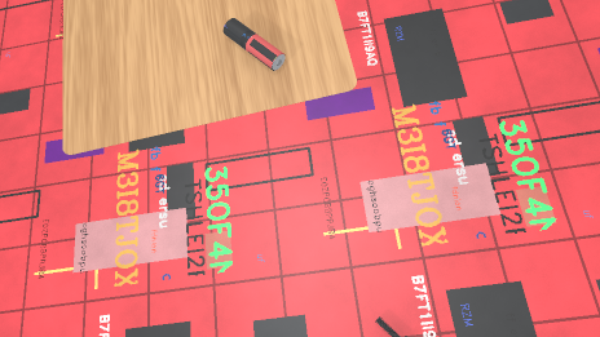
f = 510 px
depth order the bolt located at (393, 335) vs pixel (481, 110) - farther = pixel (481, 110)
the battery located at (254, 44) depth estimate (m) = 0.461
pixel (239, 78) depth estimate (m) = 0.470
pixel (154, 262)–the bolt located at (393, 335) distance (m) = 0.196
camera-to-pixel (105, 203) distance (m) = 0.441
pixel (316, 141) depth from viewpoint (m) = 0.438
